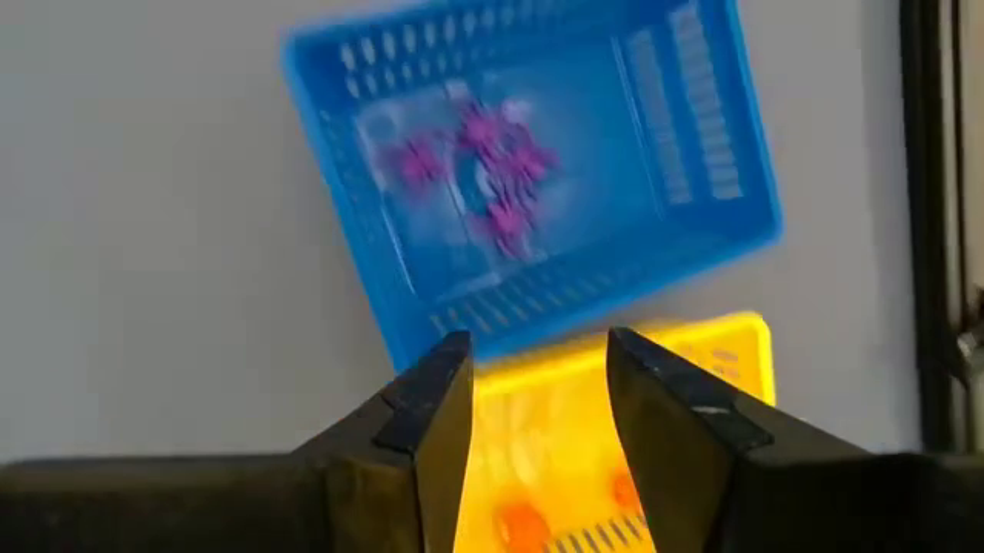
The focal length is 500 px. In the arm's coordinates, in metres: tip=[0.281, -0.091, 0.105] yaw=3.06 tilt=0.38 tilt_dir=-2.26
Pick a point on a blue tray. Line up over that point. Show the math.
Blue tray: pixel (537, 183)
Where the gripper would land: (460, 308)
Gap right in the picture ≈ 0.036 m
Gap up in the picture ≈ 0.053 m
Picture right, in the arm's axes = (cos(yaw), sin(yaw)) = (cos(3.06), sin(3.06)) = (-0.997, 0.082)
Picture up, in the arm's axes = (-sin(yaw), cos(yaw)) = (-0.082, -0.997)
Move = gap right × picture right + gap up × picture up = 0.036 × (-0.997, 0.082) + 0.053 × (-0.082, -0.997) = (-0.040, -0.050) m
New position = tip + move = (0.281, -0.091) + (-0.040, -0.050) = (0.241, -0.141) m
Distance to move = √((-0.040)² + (-0.050)²) = 0.064 m
Lined up before moving (within 0.02 m)? 0.064 ≥ 0.02, so no
